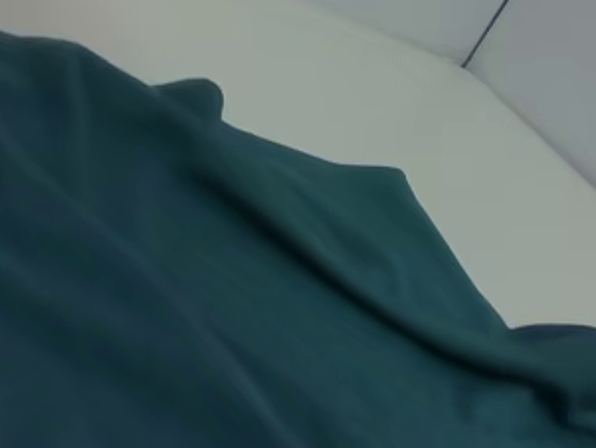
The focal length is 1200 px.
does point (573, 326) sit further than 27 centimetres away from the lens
yes
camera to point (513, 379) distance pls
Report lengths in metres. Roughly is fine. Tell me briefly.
Relative to the camera, point (513, 379) sits at a depth of 0.59 metres.
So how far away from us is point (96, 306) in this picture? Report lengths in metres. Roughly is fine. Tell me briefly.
From where the picture was taken, point (96, 306) is about 0.44 metres away.
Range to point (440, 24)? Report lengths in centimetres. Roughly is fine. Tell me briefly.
Point (440, 24) sits 119 centimetres from the camera.
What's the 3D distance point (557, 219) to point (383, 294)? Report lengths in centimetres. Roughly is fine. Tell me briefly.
The Euclidean distance from point (557, 219) to point (383, 294) measures 38 centimetres.
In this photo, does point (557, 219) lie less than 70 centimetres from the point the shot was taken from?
no
